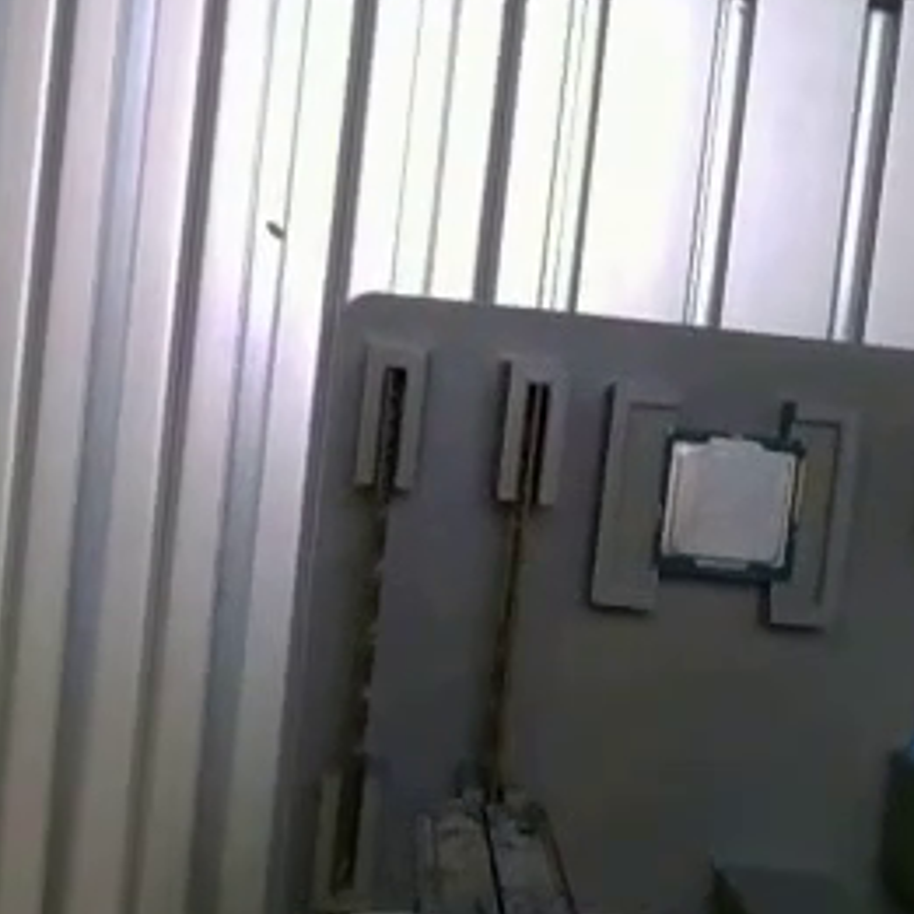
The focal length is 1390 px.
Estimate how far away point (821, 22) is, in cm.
36.8
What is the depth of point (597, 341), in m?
0.366
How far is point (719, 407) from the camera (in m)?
0.364
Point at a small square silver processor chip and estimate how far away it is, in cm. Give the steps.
Position in the image: (733, 485)
Edges: (721, 575), (737, 439)
Size in pixels = sqrt((737 - 721)^2 + (575 - 439)^2) = 137 px
Actual size ≈ 3.5 cm
Distance = focal length * actual size / size in pixels = 1390 * 3.5 / 137 = 35.5 cm
